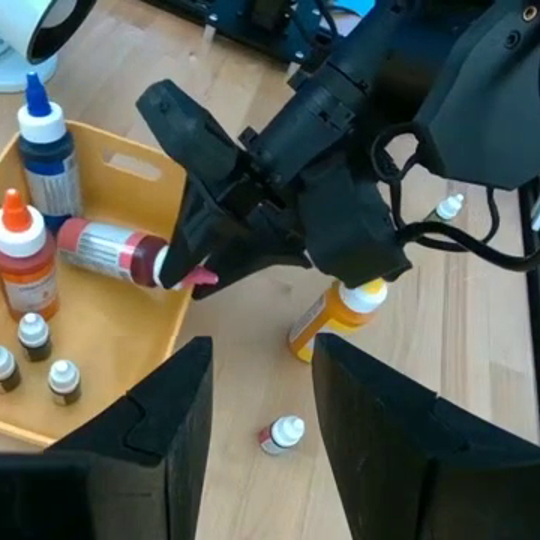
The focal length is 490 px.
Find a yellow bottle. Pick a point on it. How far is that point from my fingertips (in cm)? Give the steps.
Where the fingertips would meet: at (260, 359), depth ≈ 11.0 cm
Yellow bottle: at (339, 314), depth ≈ 32.1 cm
Ahead = object depth − fingertip depth = 32.1 − 11.0 = 21.1 cm
Right of the fingertips ≈ 7.2 cm
Down from the fingertips ≈ 0.7 cm
Straight-line distance = √(ahead² + right² + down²) = √(21.1² + 7.2² + 0.7²) = 22.3 cm
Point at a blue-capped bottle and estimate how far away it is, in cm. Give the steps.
Location: (47, 143)
Edge pixels: (21, 158), (74, 147)
Size in pixels = √((74 − 21)² + (158 − 147)²) = 54 px
Physical size ≈ 3.3 cm
Depth = focal length × physical size ÷ size in pixels = 490 × 3.3 ÷ 54 = 29.9 cm
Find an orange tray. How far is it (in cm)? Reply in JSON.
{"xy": [116, 323], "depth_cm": 35.0}
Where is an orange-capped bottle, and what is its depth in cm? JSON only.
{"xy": [23, 245], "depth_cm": 26.6}
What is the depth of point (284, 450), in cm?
33.4
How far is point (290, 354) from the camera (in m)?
0.38
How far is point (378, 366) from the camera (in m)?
0.09
